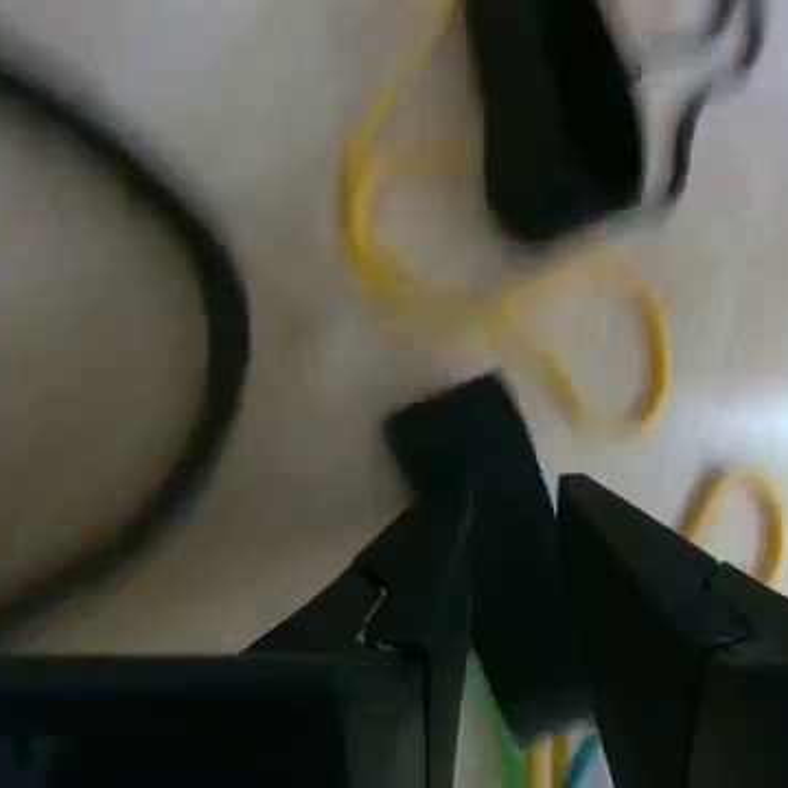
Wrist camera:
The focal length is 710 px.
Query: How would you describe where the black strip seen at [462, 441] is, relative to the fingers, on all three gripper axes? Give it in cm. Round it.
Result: 1 left, 1 up, 0 forward
